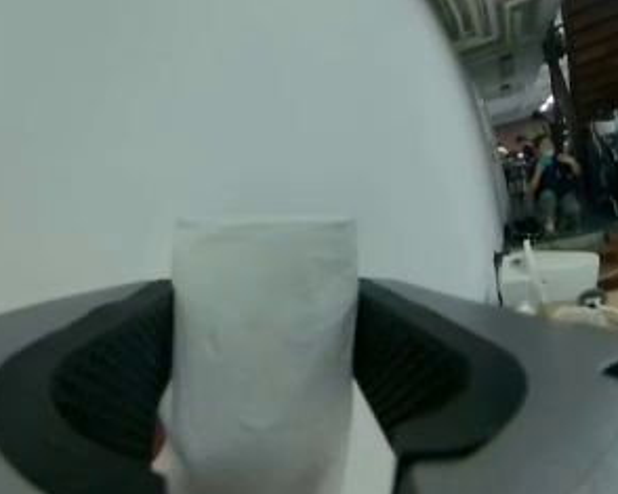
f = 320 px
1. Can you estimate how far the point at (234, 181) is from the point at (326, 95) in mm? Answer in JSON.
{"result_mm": 212}
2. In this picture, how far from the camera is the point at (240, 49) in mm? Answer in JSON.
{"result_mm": 247}
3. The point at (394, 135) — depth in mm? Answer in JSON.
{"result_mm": 578}
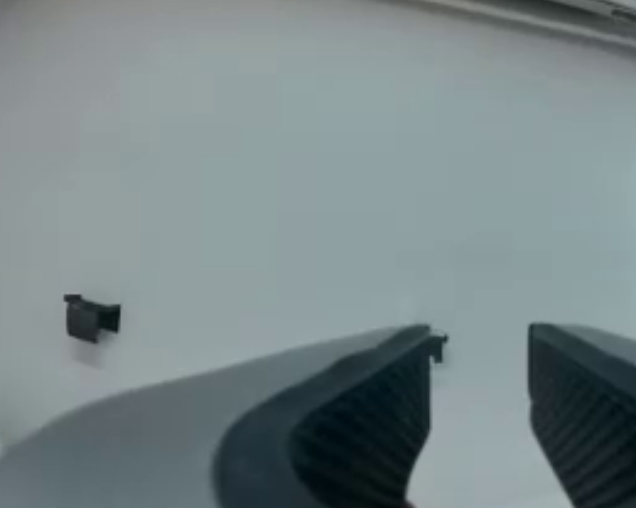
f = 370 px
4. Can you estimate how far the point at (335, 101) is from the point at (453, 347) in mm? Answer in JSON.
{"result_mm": 977}
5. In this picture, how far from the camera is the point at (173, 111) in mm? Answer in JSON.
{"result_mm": 1393}
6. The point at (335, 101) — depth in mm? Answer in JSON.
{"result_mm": 1328}
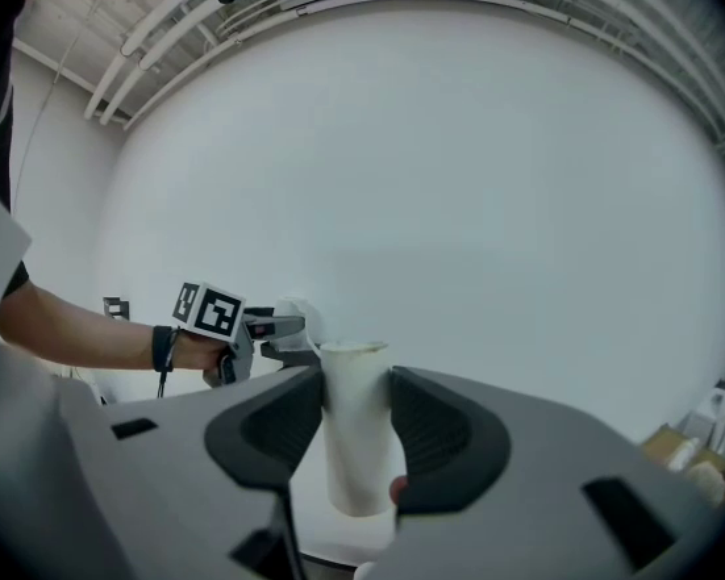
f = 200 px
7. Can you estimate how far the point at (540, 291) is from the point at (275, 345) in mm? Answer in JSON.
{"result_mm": 533}
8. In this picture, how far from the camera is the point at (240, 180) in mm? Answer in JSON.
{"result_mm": 455}
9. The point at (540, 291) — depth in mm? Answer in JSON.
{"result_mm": 330}
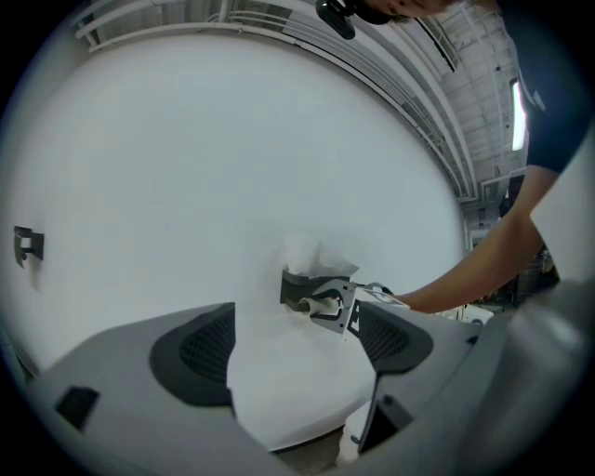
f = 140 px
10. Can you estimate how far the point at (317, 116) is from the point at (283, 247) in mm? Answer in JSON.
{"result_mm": 565}
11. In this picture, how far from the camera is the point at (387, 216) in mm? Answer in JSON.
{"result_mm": 592}
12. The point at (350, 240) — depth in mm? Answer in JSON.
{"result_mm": 480}
